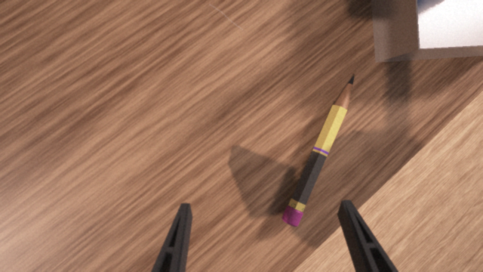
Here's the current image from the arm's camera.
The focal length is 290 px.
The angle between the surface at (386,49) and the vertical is 0 deg.
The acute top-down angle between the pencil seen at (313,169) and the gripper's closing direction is 64 deg.
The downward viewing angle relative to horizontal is 76 deg.
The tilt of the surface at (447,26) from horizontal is 0 deg.
